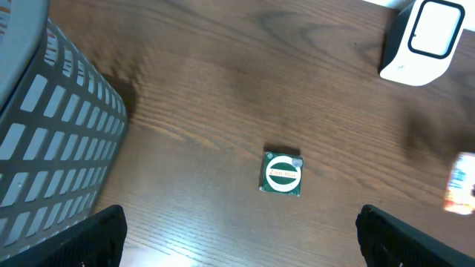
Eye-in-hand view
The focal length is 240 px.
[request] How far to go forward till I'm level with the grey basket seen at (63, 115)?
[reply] 121 millimetres
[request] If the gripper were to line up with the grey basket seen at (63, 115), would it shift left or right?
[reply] Left
